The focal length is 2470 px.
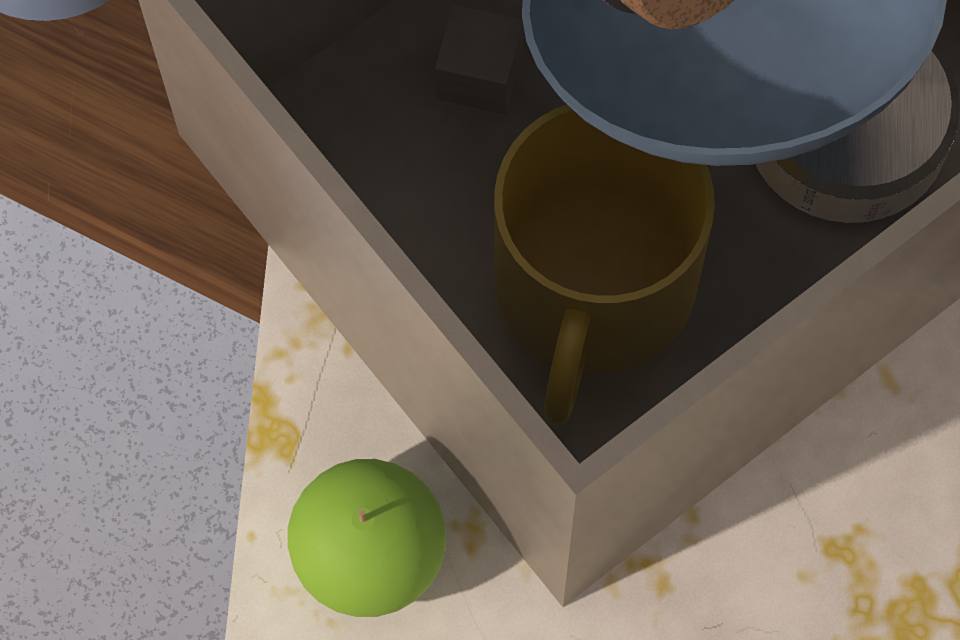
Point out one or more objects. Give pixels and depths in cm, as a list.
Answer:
- mug (595, 245): 102.1 cm

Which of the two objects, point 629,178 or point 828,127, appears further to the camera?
point 629,178

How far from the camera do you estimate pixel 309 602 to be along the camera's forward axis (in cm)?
98.0

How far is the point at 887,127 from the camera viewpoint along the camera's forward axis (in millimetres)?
1004

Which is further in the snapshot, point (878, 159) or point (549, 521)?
point (878, 159)

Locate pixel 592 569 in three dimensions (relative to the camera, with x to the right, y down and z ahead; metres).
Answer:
(0.044, 0.097, 0.954)

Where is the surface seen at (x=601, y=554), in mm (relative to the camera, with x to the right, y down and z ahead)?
(46, 89, 941)

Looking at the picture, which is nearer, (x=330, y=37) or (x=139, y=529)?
(x=330, y=37)

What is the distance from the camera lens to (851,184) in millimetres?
996

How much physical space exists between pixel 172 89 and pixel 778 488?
29.2cm

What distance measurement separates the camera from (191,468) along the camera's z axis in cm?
194.0

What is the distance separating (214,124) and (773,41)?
0.722ft

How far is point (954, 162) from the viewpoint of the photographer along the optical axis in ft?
3.40

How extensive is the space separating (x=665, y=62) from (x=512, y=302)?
0.11 meters

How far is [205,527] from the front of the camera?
1.92 meters

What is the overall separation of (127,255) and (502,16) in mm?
190

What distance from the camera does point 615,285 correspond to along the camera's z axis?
3.332ft

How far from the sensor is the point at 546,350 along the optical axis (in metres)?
1.00
